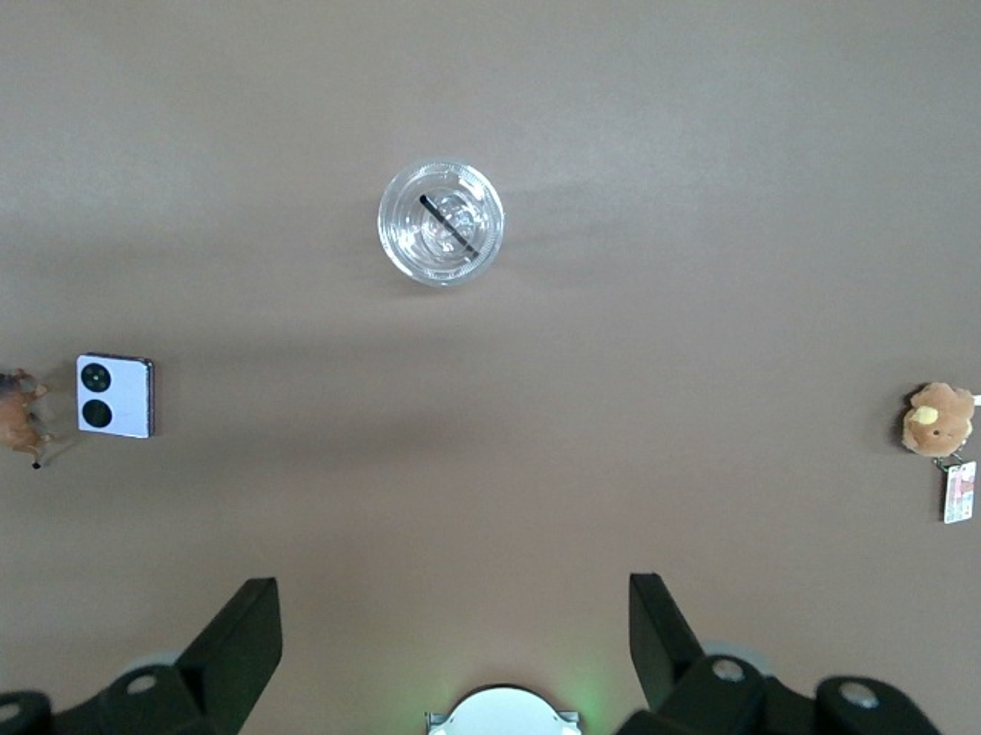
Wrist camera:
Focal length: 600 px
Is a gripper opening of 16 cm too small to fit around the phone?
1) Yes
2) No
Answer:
2
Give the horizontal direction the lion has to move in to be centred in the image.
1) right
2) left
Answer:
1
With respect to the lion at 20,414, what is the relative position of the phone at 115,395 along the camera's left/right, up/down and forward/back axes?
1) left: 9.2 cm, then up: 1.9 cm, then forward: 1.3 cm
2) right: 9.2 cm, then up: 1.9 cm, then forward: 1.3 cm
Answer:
2
